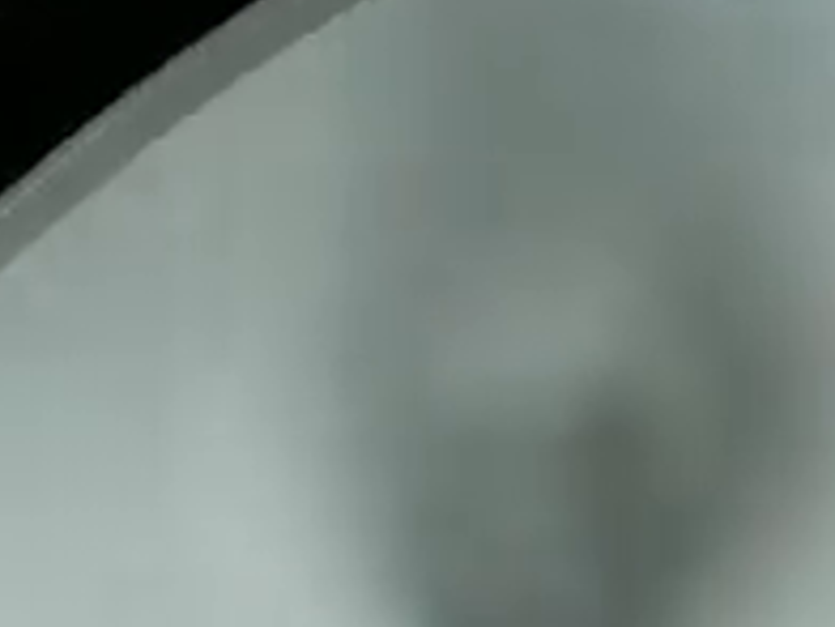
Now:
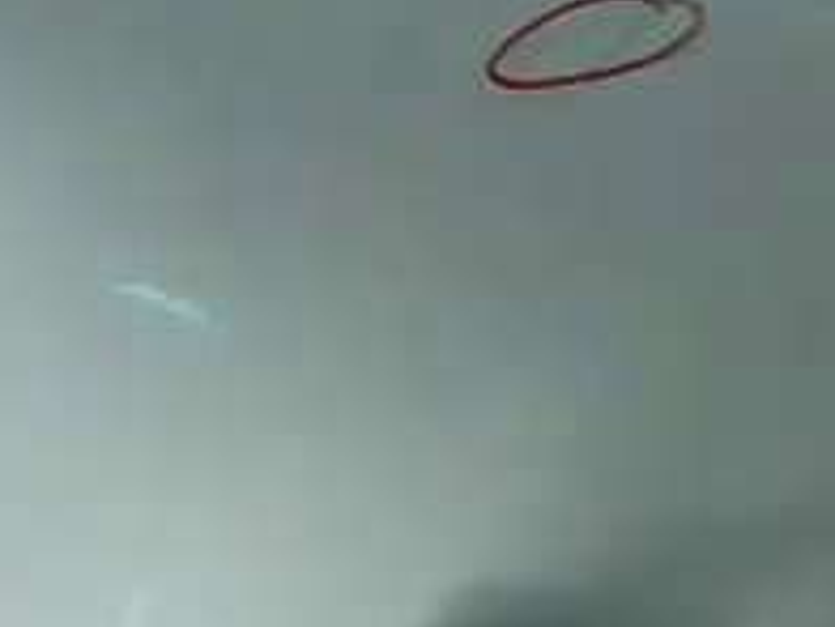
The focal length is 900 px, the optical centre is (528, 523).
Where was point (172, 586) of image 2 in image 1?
out of view
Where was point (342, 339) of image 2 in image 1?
[821, 621]
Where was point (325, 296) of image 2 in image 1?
[798, 591]
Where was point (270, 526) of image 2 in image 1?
out of view
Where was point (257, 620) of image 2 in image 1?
out of view
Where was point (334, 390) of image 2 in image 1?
out of view
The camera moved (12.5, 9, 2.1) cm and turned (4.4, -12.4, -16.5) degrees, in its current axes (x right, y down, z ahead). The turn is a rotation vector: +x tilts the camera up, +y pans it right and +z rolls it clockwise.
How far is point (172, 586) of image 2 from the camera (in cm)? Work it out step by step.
In image 1: out of view, so can't triangulate
Depth ≈ 15.0 cm
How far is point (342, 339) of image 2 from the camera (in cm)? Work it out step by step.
In image 1: (821, 621)
Lens distortion: too large to triangulate
Depth ≈ 15.0 cm
